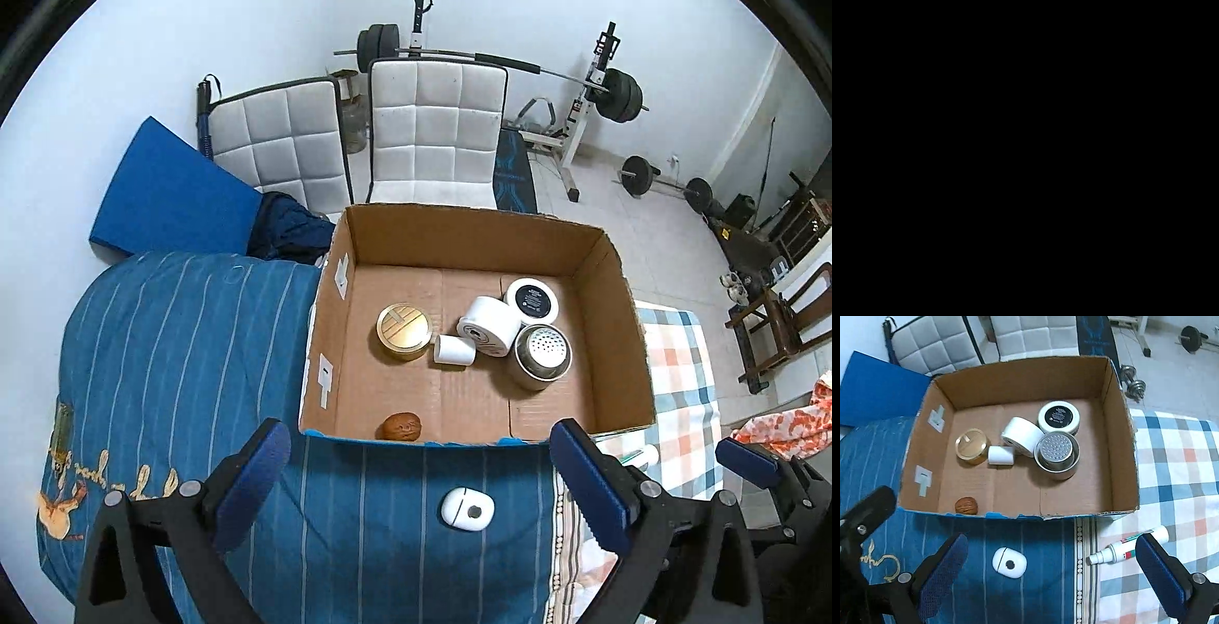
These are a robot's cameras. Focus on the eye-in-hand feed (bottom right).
How far does the white spray bottle near (x=1128, y=546) sit from the cardboard box near (x=1128, y=437)?
Answer: Approximately 16.1 cm
What's the depth of the cardboard box near (x=1128, y=437) in this frame?
Answer: Approximately 24.2 cm
How far from the camera would you say the steel perforated cup near (x=1057, y=454) is?
Answer: Approximately 29.4 cm
